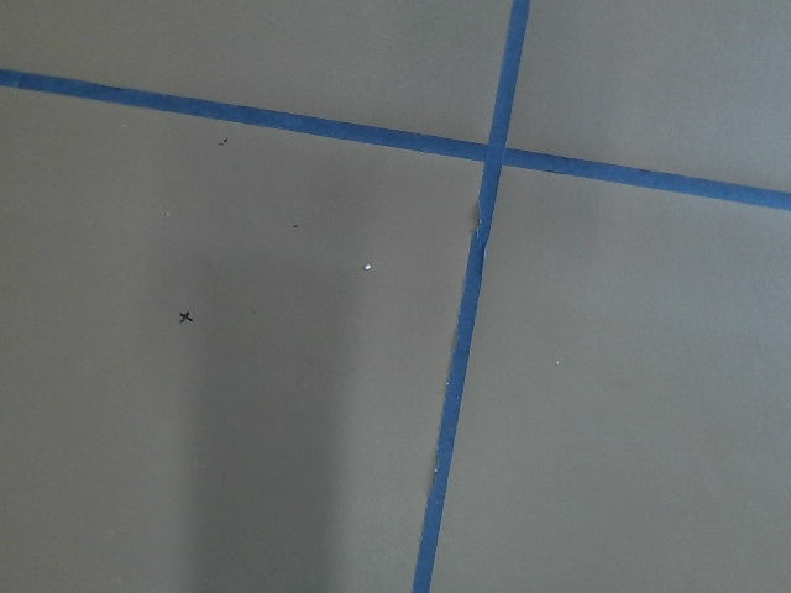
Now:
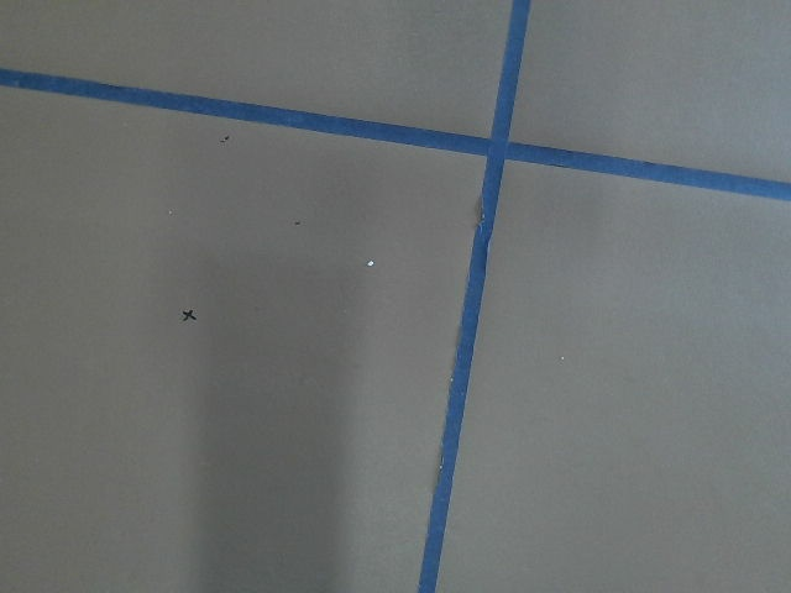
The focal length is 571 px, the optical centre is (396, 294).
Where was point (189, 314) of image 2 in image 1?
[186, 316]
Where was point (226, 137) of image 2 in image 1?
[225, 140]
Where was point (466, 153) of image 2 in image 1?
[464, 159]
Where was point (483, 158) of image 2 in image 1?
[481, 164]
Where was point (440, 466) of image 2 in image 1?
[435, 469]
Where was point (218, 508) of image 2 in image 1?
[213, 509]
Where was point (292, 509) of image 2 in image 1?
[287, 511]
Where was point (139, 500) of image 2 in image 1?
[134, 501]
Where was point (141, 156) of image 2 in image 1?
[140, 157]
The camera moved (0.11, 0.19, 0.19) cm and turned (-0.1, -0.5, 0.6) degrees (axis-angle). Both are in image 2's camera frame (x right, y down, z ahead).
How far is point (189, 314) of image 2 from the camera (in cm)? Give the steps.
Match in image 1: (186, 316)
Lens distortion: small
With the camera's turn undone = (186, 316) rotated by (0.1, 0.5, -0.6) degrees = (192, 317)
Parallax in x = 192 − 189 = 3 px, too small to triangulate
Depth ≈ 34.1 cm
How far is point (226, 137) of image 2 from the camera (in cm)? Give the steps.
Match in image 1: (225, 140)
Lens distortion: small
With the camera's turn undone = (225, 140) rotated by (0.1, 0.5, -0.6) degrees = (229, 141)
Parallax in y = 141 − 137 = 4 px, too small to triangulate
Depth ≈ 33.7 cm
